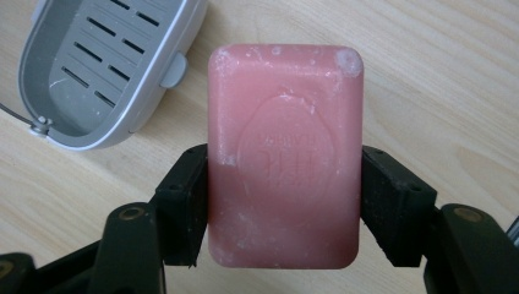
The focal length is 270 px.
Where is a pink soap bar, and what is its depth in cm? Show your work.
Location: (285, 88)
Opposite edges: (283, 268), (286, 46)
Size in the image = √((286 - 283)² + (268 - 46)²) = 222 px
Physical size ≈ 6.9 cm
Depth = focal length · physical size / size in the image = 270 · 6.9 / 222 = 8.4 cm
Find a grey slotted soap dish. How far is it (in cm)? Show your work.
Location: (103, 63)
Opposite edges: (20, 74), (182, 74)
Size in the image = 182 - 20 = 162 px
Physical size ≈ 9.3 cm
Depth = focal length · physical size / size in the image = 270 · 9.3 / 162 = 15.5 cm
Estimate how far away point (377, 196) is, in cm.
7.9
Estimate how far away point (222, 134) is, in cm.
8.3
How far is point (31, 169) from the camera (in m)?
0.193
